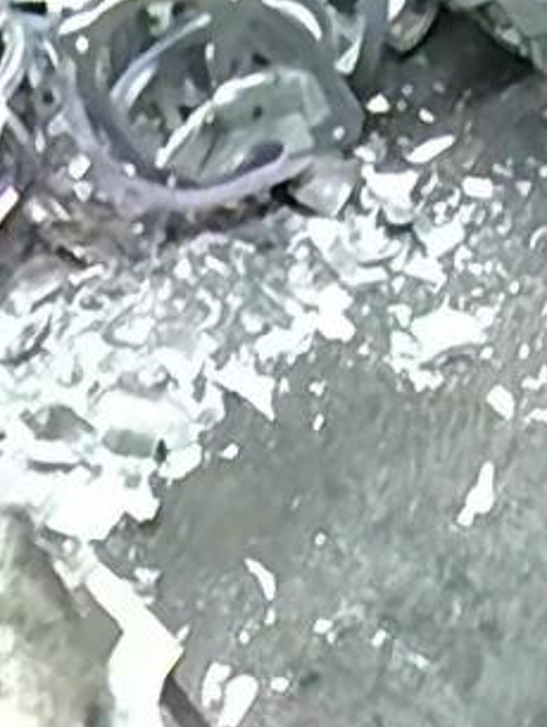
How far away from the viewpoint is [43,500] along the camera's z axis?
1.365 ft

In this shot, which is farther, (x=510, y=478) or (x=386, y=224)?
(x=386, y=224)

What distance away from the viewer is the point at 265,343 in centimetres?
45.1

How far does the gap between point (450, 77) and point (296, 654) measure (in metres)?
0.245

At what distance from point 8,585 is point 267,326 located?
23.4 centimetres

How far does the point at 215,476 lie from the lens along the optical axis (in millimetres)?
422

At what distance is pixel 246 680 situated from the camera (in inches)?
15.10

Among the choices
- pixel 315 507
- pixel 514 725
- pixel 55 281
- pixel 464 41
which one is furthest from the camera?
pixel 464 41

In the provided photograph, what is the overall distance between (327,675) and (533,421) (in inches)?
4.20

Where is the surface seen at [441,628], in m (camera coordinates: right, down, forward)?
(0.048, 0.075, 0.393)

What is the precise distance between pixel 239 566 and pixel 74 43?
0.173 m

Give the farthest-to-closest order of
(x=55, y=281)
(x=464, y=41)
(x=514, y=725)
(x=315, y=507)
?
(x=464, y=41), (x=55, y=281), (x=315, y=507), (x=514, y=725)

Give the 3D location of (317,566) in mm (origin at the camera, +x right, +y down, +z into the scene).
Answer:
(13, 59, 404)

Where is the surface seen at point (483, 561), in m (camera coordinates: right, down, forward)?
(0.062, 0.058, 0.405)

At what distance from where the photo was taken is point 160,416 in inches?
17.03

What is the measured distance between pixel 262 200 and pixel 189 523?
0.430 feet

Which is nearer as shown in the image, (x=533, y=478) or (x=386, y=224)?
(x=533, y=478)

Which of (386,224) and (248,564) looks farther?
(386,224)

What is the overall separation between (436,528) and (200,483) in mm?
72

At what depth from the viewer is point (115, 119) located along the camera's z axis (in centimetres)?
46.3

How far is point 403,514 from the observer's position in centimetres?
41.4

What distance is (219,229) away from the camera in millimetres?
482

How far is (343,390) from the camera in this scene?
0.440 m
